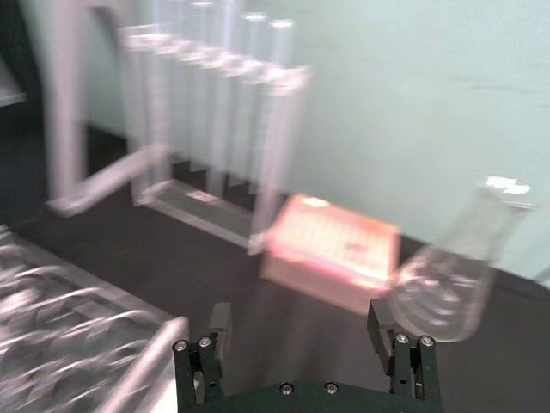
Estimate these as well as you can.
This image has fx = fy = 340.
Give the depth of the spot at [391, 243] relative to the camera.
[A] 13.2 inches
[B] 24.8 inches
[A]
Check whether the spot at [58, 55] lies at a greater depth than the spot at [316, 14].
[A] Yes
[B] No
[B]
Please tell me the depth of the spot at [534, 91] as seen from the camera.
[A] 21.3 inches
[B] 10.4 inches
[A]
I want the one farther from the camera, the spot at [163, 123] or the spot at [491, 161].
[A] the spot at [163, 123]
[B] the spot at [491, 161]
[B]
